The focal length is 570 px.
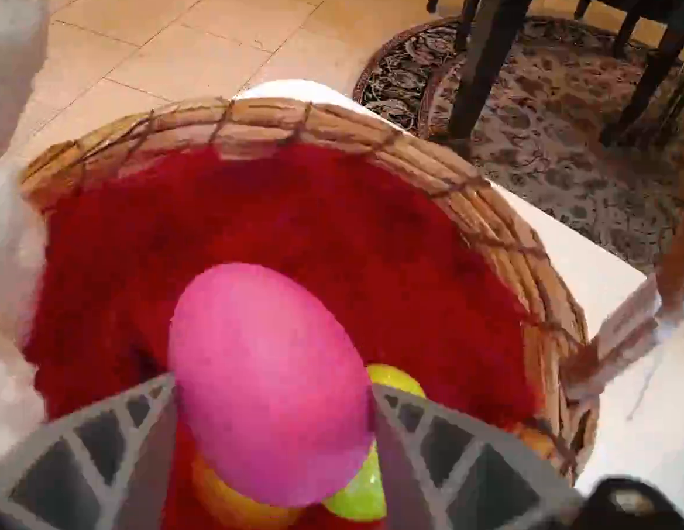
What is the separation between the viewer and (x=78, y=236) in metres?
0.199

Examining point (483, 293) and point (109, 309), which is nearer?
point (109, 309)

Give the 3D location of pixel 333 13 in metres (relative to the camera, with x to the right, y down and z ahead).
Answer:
(-0.015, -0.948, 2.088)

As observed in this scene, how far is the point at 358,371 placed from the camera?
12.7cm

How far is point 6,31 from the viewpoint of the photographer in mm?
119

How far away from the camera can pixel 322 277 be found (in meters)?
0.233

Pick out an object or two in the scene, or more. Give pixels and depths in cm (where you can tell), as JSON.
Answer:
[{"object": "basket", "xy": [528, 271], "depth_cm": 22.5}, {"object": "yellow-green egg", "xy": [364, 493]}, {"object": "pink easter egg", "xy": [273, 384], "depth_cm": 11.5}, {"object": "orange egg", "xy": [235, 502]}]

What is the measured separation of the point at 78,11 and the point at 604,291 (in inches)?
81.69

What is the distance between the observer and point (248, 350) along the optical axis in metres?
0.117

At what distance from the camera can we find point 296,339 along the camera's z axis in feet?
0.394

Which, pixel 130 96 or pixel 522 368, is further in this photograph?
pixel 130 96

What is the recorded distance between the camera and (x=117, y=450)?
0.318ft

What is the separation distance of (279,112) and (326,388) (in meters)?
0.163

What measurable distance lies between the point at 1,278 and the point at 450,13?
234.4 cm

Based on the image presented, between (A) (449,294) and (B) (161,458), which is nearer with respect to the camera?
(B) (161,458)

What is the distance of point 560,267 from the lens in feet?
1.281

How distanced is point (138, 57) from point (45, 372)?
1.831m

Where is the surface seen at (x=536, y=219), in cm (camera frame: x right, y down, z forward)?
(14.1, -3.2, 41.5)
